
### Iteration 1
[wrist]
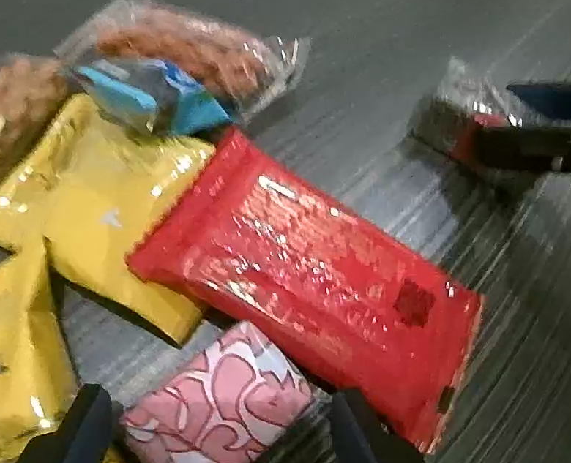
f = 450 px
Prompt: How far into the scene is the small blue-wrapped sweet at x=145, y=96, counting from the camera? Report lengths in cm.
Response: 12.7 centimetres

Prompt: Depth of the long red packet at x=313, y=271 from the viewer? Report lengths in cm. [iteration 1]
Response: 13.5 centimetres


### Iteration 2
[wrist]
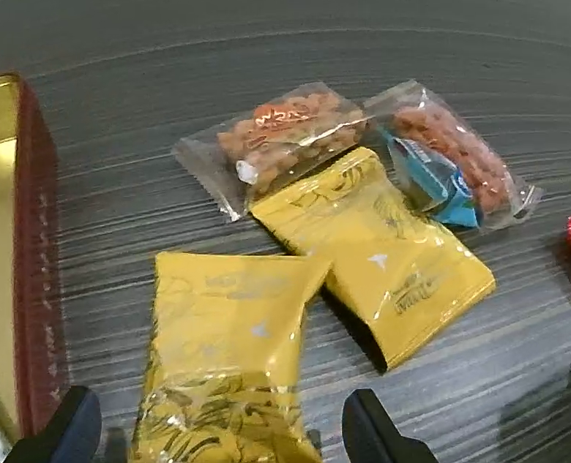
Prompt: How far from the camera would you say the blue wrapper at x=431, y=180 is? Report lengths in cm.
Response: 17.8 centimetres

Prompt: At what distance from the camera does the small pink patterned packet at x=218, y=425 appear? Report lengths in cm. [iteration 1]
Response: 10.6 centimetres

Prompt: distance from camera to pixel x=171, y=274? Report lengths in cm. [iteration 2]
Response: 17.8 centimetres

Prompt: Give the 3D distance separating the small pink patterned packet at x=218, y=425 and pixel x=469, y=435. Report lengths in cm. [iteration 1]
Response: 9.2 centimetres

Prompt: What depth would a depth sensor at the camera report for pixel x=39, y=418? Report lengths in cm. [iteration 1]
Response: 9.8 centimetres

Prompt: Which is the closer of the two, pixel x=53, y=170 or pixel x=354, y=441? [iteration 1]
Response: pixel x=354, y=441

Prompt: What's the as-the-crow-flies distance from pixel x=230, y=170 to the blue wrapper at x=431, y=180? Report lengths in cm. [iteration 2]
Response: 8.8 centimetres

